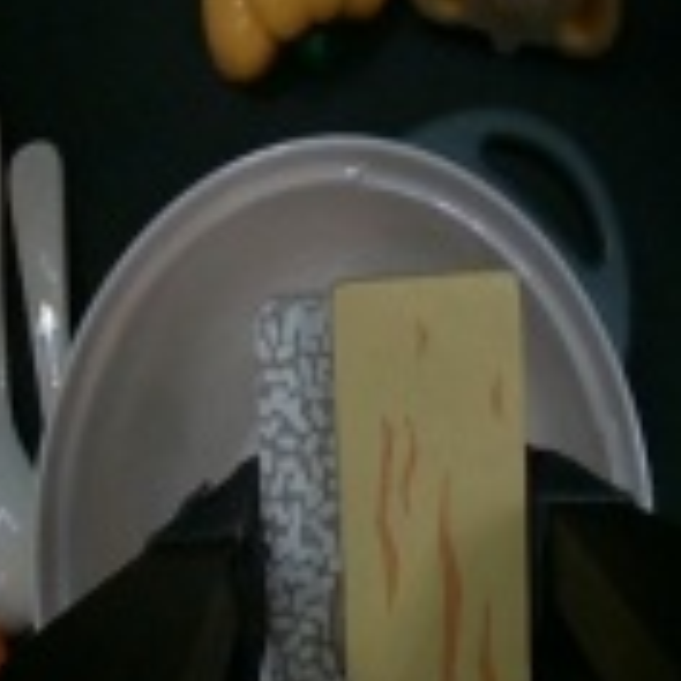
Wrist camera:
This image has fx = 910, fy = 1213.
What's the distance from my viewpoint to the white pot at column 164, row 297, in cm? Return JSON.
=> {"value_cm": 19.3}
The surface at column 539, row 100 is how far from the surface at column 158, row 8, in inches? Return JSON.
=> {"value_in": 4.3}
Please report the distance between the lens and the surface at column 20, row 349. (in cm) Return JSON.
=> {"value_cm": 24.7}
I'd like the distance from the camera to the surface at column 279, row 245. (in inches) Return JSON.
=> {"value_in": 7.8}
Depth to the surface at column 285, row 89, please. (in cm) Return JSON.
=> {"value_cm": 25.3}
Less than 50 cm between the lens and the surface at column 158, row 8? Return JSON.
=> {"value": true}
